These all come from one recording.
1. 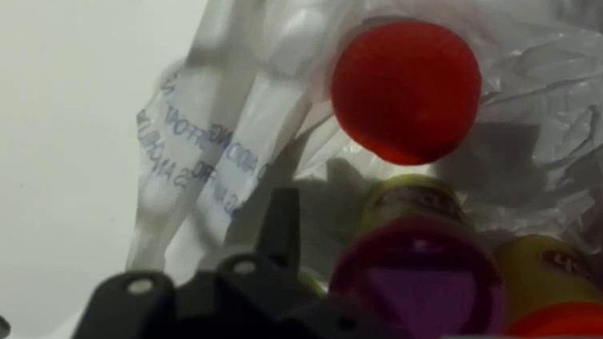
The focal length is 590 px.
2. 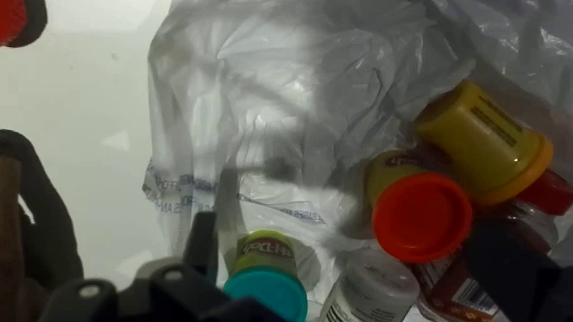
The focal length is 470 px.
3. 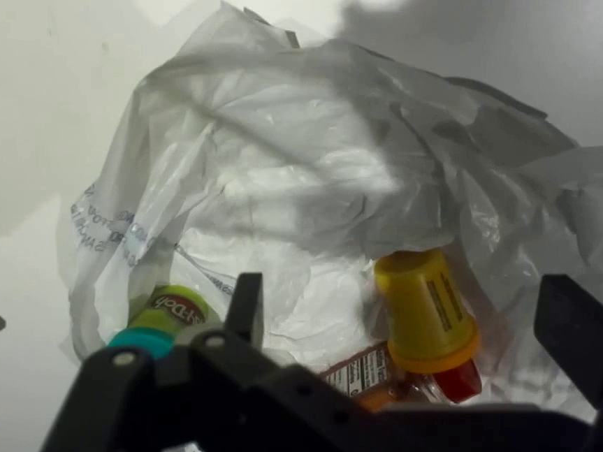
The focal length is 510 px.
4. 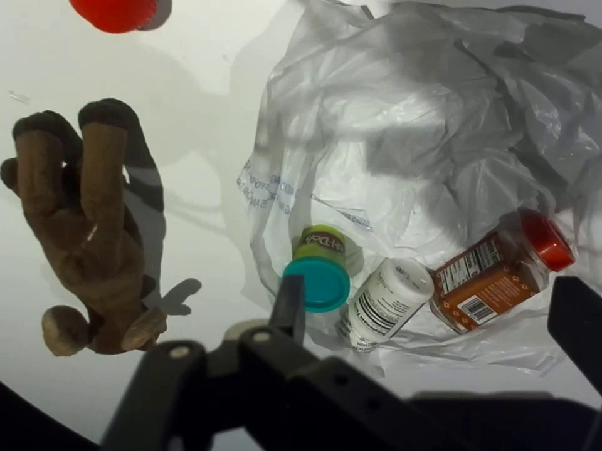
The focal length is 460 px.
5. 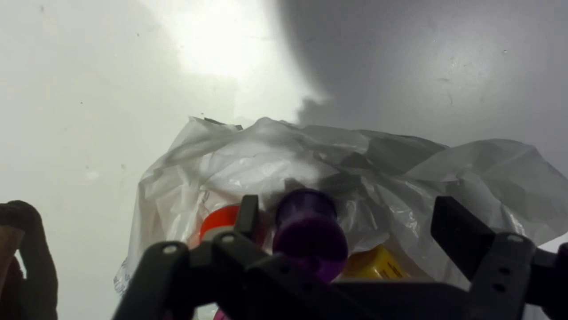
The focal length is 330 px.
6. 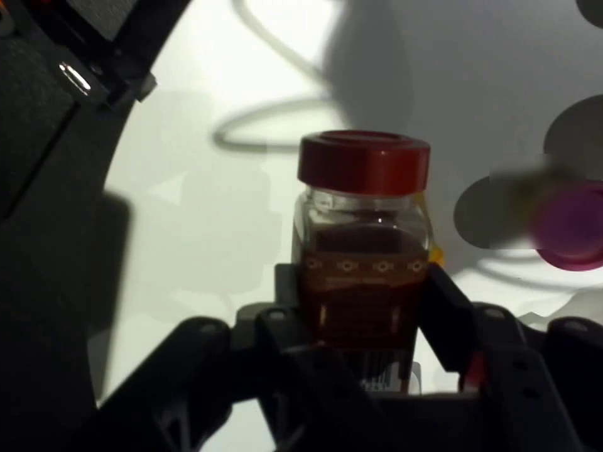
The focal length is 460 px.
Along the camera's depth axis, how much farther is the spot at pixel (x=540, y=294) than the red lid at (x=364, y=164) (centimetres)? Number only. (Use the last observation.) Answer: 18.8
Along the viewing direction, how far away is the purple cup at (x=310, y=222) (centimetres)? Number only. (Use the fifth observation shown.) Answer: 19.3
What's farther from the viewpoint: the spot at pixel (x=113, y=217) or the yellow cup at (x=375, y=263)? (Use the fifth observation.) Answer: spot at pixel (x=113, y=217)
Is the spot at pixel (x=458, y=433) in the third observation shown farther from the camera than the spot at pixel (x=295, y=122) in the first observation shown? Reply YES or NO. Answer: NO
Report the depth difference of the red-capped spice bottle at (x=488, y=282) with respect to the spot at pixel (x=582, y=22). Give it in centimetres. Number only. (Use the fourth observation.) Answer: 6.5
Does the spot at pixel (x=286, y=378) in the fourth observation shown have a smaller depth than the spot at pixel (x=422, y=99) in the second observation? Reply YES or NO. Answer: YES
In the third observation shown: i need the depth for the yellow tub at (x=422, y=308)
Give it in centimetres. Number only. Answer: 25.9
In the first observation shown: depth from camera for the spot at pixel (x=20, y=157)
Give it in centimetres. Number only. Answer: 23.6
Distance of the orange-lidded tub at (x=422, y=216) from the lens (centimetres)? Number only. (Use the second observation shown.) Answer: 25.0
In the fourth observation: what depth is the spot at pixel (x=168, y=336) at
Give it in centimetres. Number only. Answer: 47.3
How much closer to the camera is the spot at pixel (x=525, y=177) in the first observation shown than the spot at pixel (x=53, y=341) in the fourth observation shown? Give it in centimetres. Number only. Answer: 15.1
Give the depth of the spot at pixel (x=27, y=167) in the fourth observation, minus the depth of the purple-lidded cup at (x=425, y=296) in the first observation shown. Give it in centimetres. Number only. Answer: 15.8
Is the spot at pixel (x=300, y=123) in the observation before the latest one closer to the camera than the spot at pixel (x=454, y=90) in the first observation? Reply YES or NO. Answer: NO
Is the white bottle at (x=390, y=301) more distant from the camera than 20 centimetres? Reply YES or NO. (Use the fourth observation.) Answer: YES
